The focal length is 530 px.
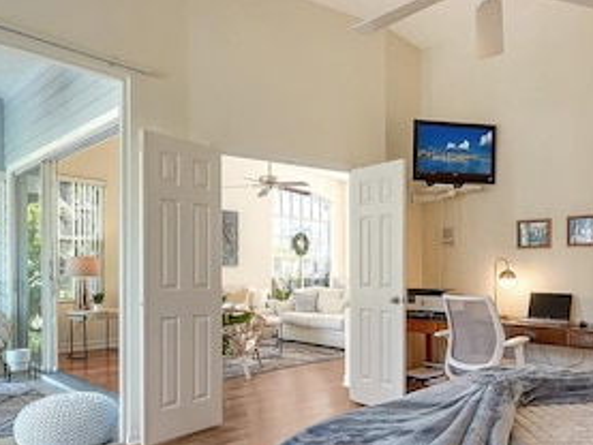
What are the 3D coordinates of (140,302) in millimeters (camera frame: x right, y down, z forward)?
(-960, 537, 3656)

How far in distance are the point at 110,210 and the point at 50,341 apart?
81.3 inches

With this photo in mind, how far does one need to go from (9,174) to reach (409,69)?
4.53 m

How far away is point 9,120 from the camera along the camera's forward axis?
6542 millimetres

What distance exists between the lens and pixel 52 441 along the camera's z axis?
137 inches

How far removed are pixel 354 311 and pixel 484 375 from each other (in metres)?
3.02

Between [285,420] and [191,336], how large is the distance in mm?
945

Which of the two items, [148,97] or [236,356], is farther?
[236,356]

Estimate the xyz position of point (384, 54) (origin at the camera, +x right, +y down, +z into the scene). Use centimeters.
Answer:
(91, -162, 521)

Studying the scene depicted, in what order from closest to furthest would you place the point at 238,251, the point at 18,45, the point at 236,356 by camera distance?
the point at 18,45 → the point at 236,356 → the point at 238,251

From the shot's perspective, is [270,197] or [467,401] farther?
[270,197]

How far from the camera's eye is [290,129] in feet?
14.9

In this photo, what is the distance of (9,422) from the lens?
14.1 feet

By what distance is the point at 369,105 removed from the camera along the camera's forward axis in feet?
16.6

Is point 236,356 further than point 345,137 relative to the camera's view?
Yes

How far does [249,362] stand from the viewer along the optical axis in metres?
6.20

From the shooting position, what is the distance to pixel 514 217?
15.2 feet

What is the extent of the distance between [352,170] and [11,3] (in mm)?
2633

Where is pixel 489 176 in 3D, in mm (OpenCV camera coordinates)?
(1837, -430, 4756)

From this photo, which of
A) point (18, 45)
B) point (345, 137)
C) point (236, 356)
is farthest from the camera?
point (236, 356)

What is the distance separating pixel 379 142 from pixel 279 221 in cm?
468

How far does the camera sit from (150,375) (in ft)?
11.7

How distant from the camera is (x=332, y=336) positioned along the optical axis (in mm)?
7383
